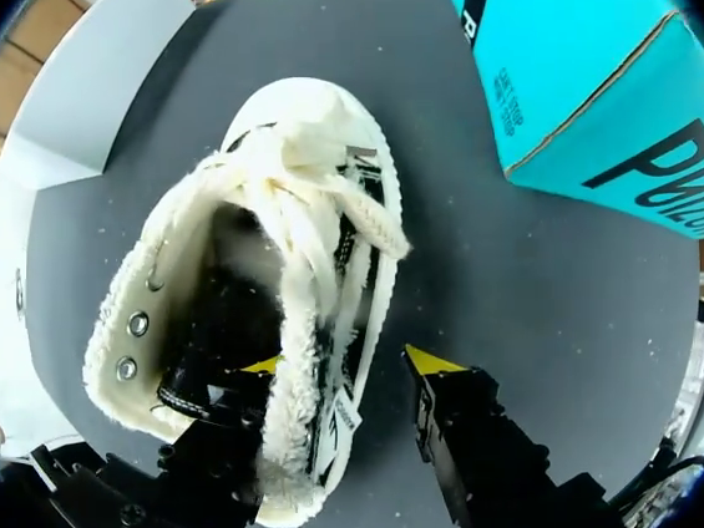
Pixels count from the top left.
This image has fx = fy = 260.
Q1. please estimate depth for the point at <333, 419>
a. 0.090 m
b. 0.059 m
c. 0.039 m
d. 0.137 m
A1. a.

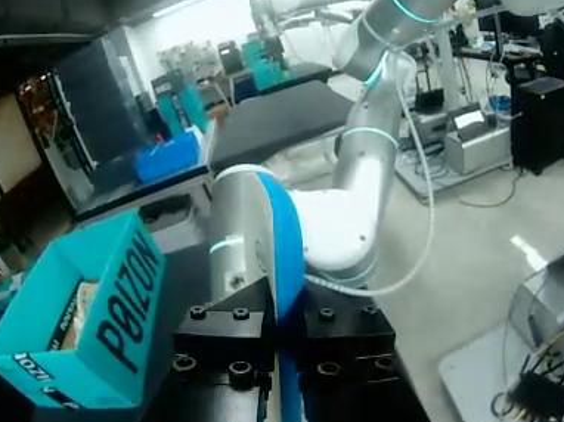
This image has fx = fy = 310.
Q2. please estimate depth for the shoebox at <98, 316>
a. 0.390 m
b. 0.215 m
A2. a.

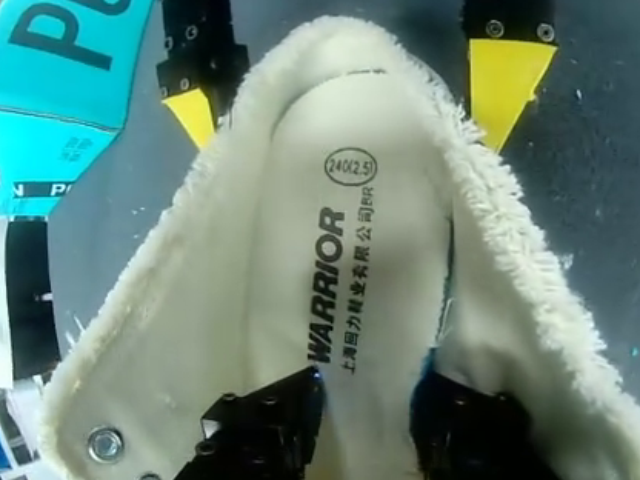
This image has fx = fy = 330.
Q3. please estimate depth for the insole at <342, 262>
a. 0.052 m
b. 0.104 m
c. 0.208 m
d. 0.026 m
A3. b.

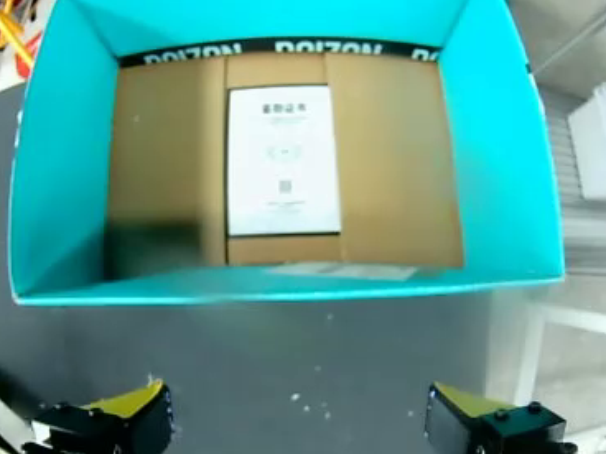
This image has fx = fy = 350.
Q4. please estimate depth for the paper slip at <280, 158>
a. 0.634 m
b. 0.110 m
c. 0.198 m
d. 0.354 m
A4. d.

